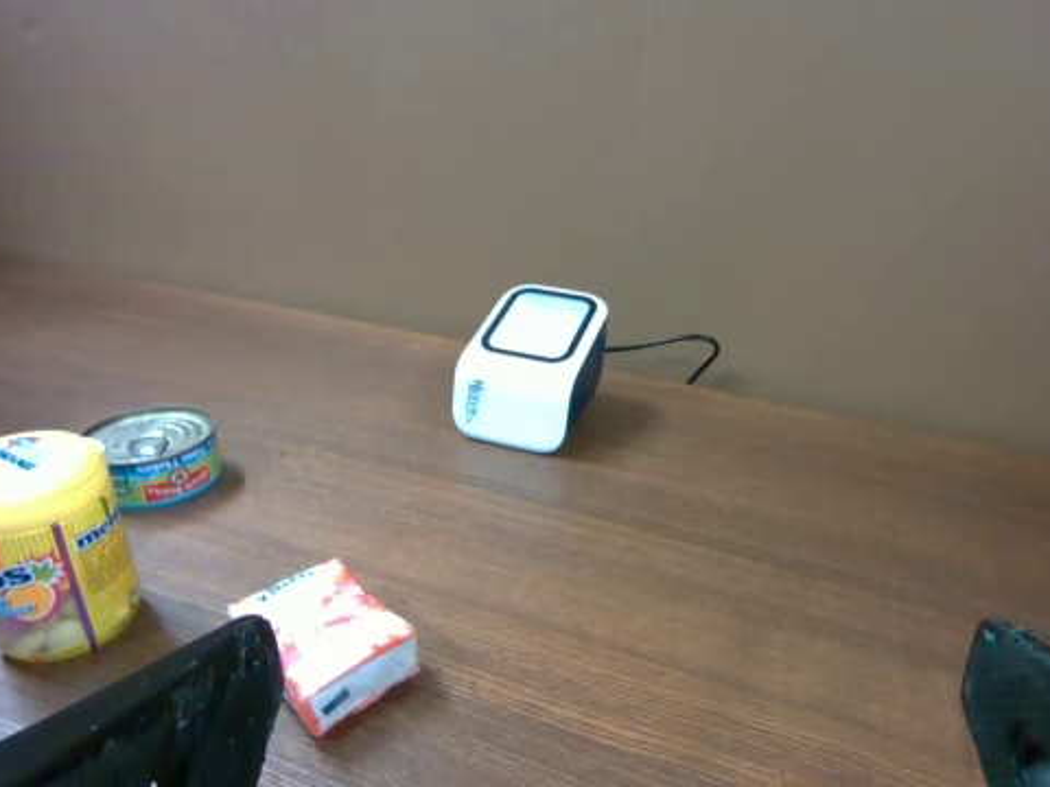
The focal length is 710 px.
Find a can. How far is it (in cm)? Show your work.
Pixel: (25, 490)
Opposite edges: (7, 435), (70, 656)
Apparent size = sqrt((70 - 7)^2 + (656 - 435)^2) = 230 px
Real size ≈ 10.3 cm
Distance from the camera = focal length * real size / apparent size = 710 * 10.3 / 230 = 31.8 cm
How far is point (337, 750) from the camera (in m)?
0.287
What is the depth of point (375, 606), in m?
0.318
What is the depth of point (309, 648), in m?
0.296
